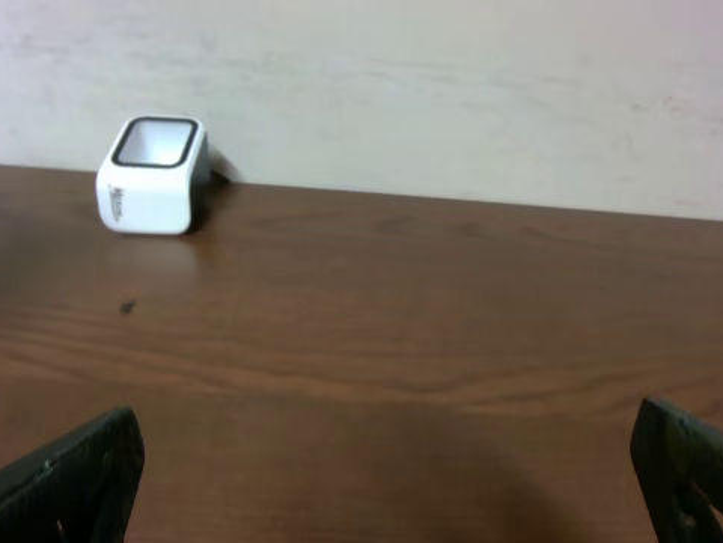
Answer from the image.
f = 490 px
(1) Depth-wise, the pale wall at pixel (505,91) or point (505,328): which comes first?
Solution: point (505,328)
